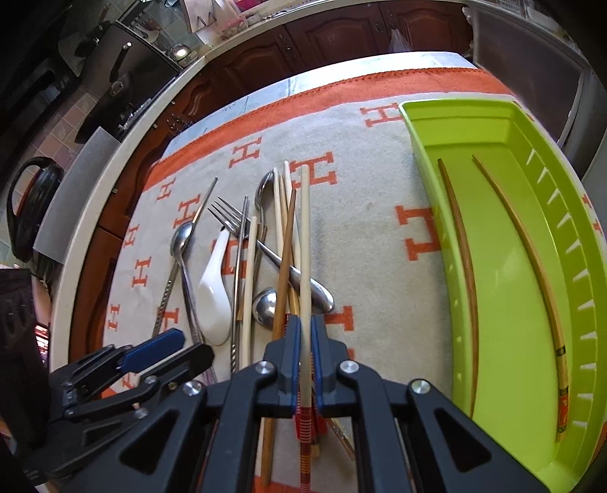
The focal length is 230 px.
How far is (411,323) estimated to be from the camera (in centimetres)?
13.1

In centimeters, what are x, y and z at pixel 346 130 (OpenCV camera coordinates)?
(4.4, -13.9, 21.5)

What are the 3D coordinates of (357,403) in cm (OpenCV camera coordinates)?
(1.7, 4.6, 6.4)

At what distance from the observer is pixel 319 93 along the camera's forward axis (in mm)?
267

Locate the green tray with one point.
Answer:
[504,273]

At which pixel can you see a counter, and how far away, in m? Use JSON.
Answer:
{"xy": [125, 151], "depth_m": 0.390}

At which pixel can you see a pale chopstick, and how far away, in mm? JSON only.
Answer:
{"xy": [304, 242], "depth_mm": 134}

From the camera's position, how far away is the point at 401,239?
6.01 inches

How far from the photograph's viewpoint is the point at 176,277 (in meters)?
0.23

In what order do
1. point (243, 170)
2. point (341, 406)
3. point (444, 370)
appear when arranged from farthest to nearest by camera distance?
point (243, 170), point (444, 370), point (341, 406)

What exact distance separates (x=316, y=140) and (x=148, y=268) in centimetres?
27.1

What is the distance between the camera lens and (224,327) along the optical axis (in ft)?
0.57

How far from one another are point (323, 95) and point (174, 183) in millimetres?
270

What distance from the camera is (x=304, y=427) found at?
0.10 m

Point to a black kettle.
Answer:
[30, 204]

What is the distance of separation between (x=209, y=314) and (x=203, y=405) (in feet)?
0.41

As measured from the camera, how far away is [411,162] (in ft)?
0.56

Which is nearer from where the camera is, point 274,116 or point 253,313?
point 253,313

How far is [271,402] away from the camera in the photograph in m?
0.07

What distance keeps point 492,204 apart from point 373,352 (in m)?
0.14

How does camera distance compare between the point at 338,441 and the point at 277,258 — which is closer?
the point at 338,441
